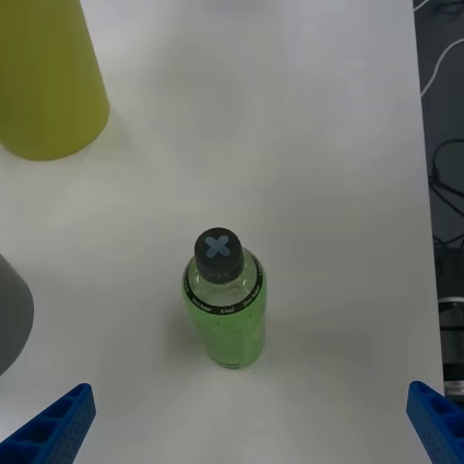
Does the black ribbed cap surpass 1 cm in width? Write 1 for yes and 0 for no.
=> 1
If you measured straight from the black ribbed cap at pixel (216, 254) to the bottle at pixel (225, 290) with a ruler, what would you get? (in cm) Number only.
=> 3.3
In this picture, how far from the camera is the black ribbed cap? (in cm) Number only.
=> 26.6
